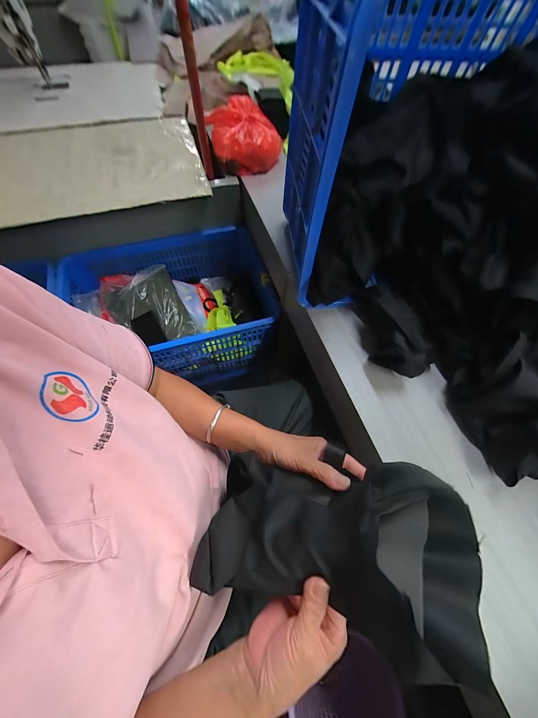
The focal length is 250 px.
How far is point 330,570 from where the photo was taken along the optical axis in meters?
0.22

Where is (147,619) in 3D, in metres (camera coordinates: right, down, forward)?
(-0.100, 0.215, 0.205)

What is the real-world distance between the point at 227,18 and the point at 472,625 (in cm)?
202.6

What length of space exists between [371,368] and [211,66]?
4.544 ft

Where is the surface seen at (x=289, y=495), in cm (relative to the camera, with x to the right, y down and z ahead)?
(2.5, 16.6, 30.2)

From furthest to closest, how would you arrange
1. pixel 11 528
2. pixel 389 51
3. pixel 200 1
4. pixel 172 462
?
pixel 200 1 → pixel 389 51 → pixel 172 462 → pixel 11 528

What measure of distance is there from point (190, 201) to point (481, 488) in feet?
2.97

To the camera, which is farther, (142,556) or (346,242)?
(346,242)

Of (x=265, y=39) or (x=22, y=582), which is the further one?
(x=265, y=39)

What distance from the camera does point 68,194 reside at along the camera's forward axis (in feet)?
2.17

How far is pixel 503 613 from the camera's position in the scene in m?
0.34

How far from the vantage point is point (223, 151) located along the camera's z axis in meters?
0.73

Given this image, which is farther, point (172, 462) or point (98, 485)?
point (172, 462)

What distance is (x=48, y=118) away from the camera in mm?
862

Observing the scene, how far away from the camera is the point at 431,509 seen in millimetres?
256

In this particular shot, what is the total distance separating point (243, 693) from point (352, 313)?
551 millimetres

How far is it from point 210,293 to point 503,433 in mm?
908

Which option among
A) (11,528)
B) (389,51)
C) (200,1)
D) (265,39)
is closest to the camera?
(11,528)

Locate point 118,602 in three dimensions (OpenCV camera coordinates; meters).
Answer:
(-0.115, 0.185, 0.189)

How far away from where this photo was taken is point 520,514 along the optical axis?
383mm

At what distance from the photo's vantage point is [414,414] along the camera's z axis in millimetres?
458

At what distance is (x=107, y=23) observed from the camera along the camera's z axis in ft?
3.91

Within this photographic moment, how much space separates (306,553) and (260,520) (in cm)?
6.5
